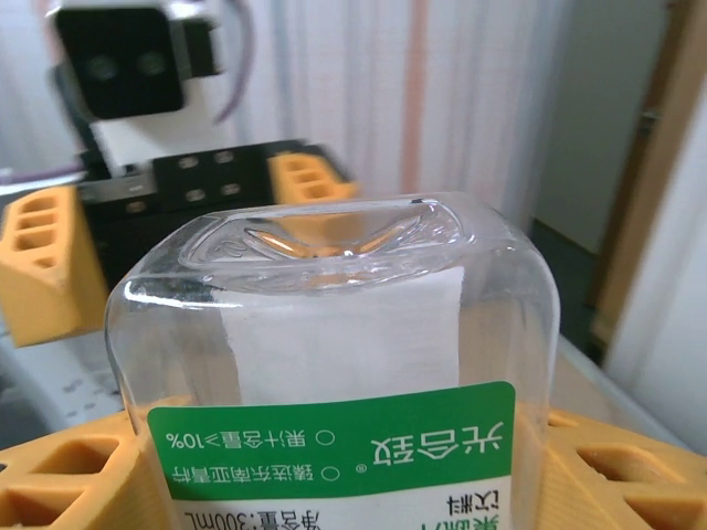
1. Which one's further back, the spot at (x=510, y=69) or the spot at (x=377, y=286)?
The spot at (x=510, y=69).
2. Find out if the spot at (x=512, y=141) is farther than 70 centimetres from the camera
Yes.
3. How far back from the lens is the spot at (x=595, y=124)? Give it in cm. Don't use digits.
Two hundred forty-eight centimetres.
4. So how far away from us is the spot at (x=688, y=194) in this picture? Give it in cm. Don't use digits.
Sixty-five centimetres.
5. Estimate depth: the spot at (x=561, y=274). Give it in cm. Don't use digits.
Two hundred fifty centimetres.
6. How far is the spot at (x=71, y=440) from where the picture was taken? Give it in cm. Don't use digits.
Seven centimetres.
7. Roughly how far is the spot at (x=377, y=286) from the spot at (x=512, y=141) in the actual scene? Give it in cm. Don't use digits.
Eighty-nine centimetres.
